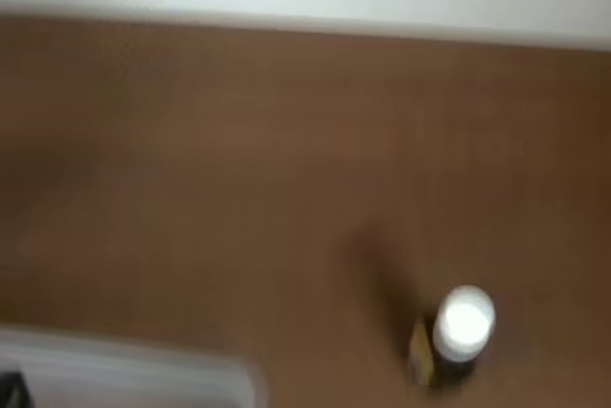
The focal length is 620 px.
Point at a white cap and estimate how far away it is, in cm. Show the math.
Position in the image: (464, 318)
Edges: (439, 316), (490, 333)
Span in pixels = √((490 − 439)² + (333 − 316)²) = 54 px
Real span ≈ 3.1 cm
Distance from the camera = focal length × real span ÷ span in pixels = 620 × 3.1 ÷ 54 = 35.6 cm
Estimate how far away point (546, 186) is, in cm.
55.2
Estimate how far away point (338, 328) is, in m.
0.47
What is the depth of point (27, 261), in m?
0.48
